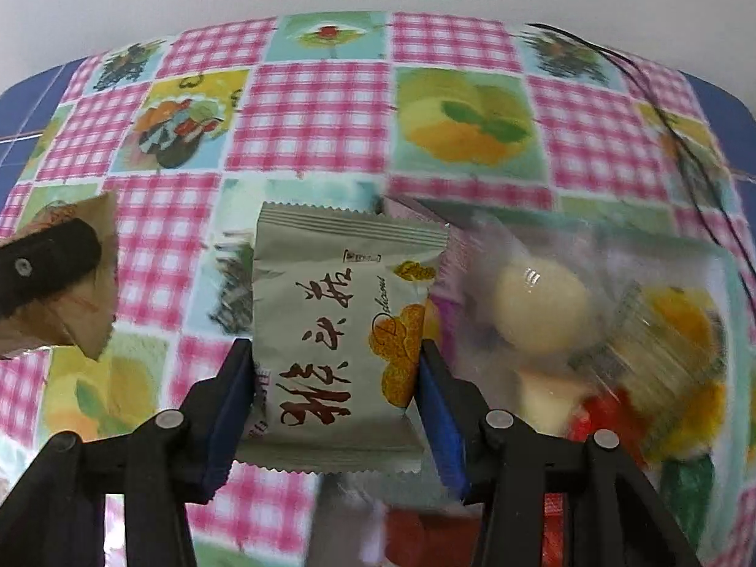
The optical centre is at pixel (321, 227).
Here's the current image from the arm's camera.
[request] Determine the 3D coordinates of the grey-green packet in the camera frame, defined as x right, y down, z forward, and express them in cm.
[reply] (0.4, 2.7, 10.5)
